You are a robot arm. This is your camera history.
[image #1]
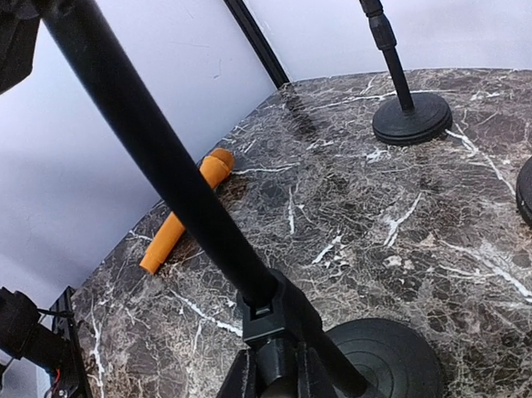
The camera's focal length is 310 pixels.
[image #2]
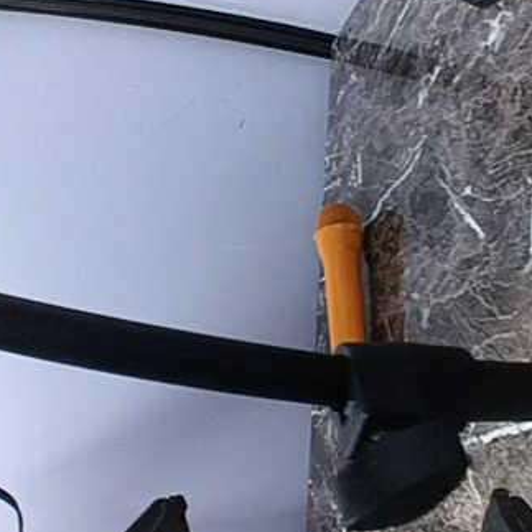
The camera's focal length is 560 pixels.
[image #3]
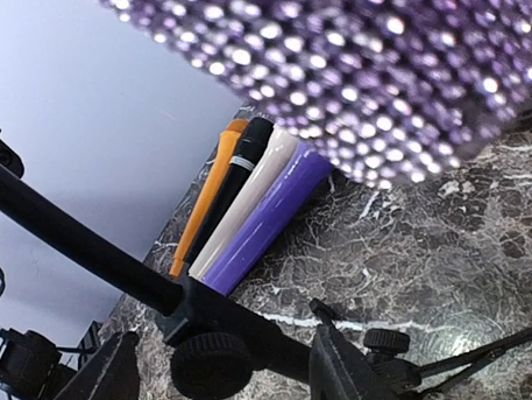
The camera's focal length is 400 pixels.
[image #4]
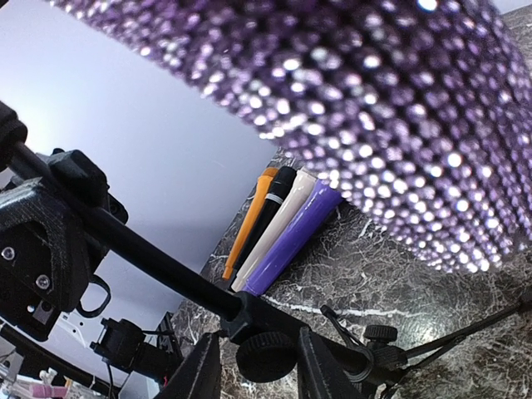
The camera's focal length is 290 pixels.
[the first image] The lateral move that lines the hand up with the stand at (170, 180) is twenty-four millimetres left.
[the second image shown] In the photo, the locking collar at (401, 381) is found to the right of the gripper.
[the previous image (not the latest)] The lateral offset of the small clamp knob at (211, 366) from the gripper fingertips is three millimetres left.
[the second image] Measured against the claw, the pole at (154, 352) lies left.
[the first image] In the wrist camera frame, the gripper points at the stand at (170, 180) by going up.
